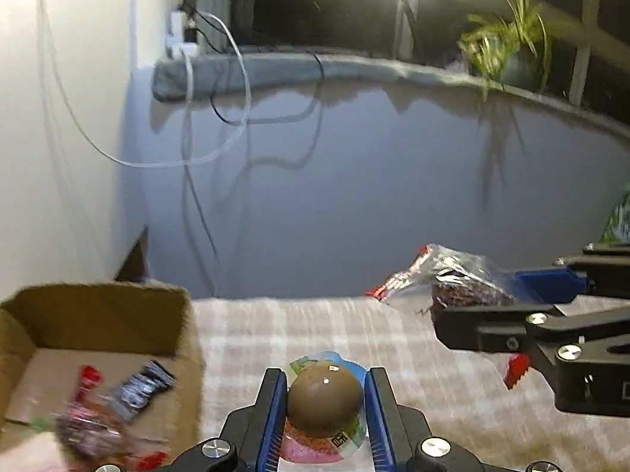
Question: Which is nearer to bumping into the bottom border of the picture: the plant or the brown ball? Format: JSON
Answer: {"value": "the brown ball"}

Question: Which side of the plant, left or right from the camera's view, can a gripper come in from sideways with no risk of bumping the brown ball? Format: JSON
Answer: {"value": "right"}

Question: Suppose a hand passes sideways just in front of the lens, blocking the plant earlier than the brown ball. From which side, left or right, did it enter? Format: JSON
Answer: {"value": "right"}

